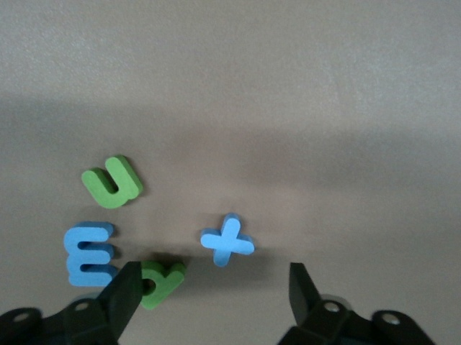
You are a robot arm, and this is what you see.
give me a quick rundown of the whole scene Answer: A few green and blue letter- and symbol-shaped pieces lie on a plain greyish-beige surface, mostly in the lower left and center. Two black gripper fingers come in from the bottom edge, and the left one partly covers a green piece. A soft shadow runs across the surface.
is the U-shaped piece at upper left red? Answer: No, it's green.
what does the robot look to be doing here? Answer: Probably picking up foam-like letters/symbols
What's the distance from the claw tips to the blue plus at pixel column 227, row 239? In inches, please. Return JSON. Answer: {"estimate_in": 1.2}
